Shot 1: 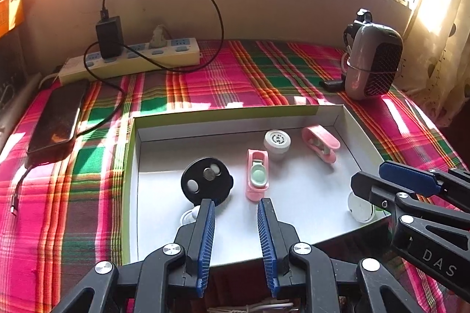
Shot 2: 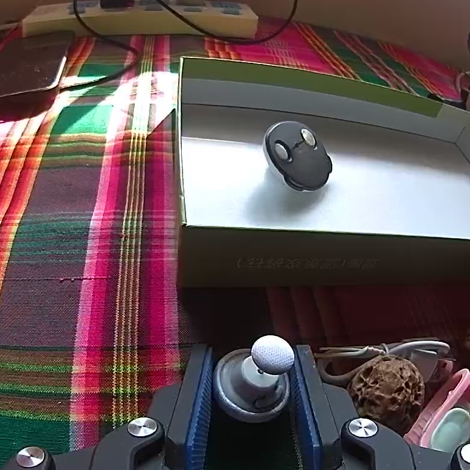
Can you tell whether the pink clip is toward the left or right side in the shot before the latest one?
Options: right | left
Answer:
right
